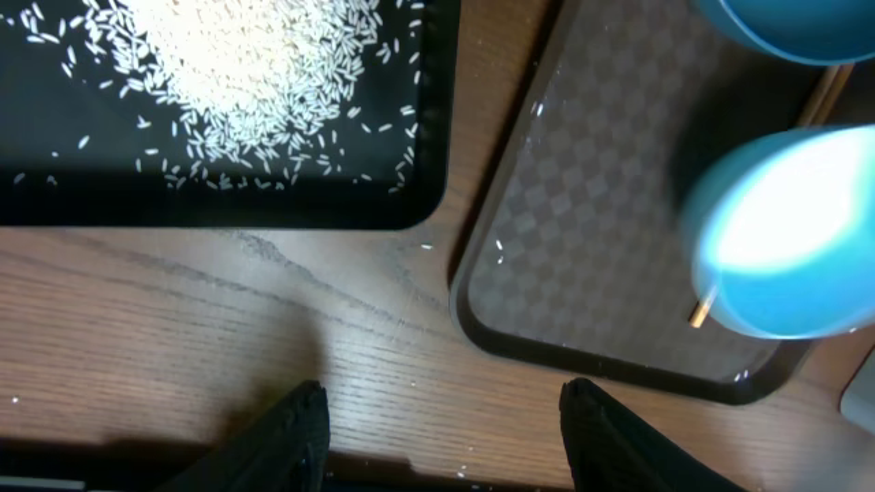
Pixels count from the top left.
Tell me the sideways offset of the black tray seen at (x=59, y=110) relative to the end effector. (in millimetres) Leave out the unit. Count right as positive.

-176

What lateral offset separates the light-blue bowl seen at (x=779, y=209) from the gripper's fingertips? (in millimetres) Leave out the unit. Use signs: + is right.

+201

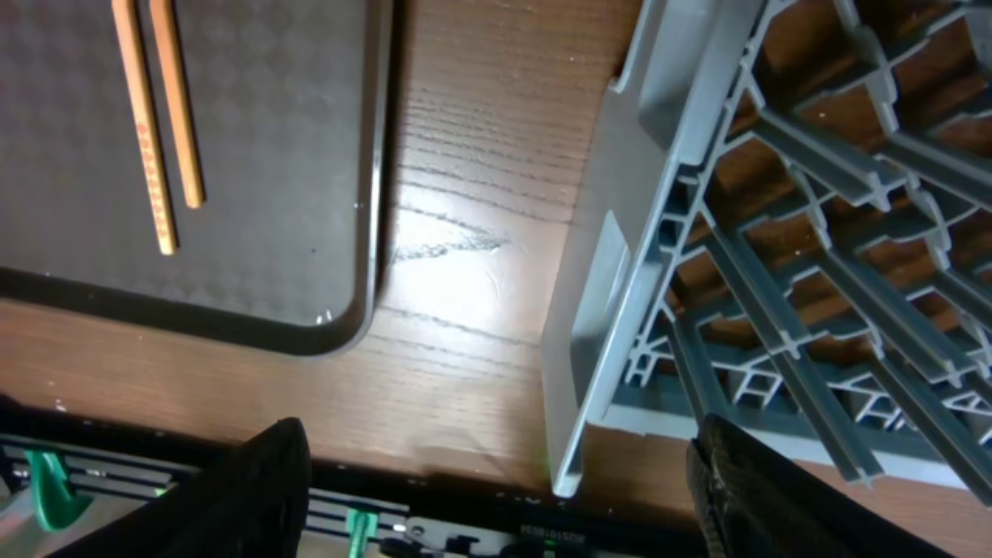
Tell me the sideways offset of the grey lattice rack seen at (x=865, y=396) relative to the end effector. (in millimetres) Leave out the unit. Use signs: + is right.

+196

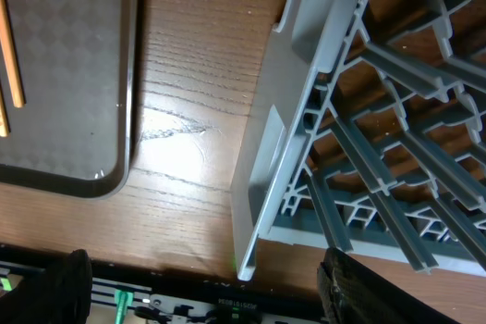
Tell me the sideways offset of the grey lattice rack seen at (x=438, y=232) relative to the end effector. (in millimetres) Leave out the unit. Count right as positive.

+210

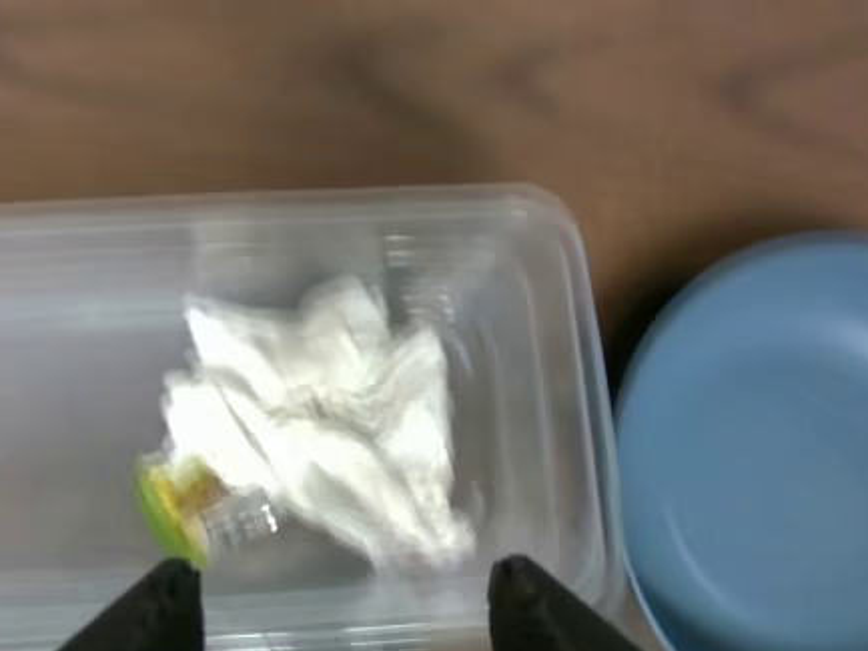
Tell me the sideways offset of the light-blue bowl seen at (x=796, y=423) relative to the end effector. (in millimetres) Leave out the unit. Positive means right.

+210

